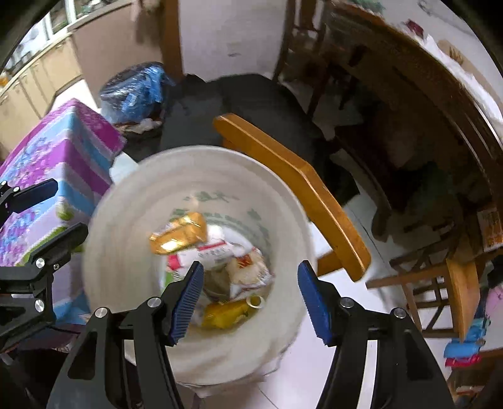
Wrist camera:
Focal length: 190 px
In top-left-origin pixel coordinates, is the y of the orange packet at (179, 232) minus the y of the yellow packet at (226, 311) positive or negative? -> negative
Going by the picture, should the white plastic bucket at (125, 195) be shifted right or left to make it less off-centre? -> right
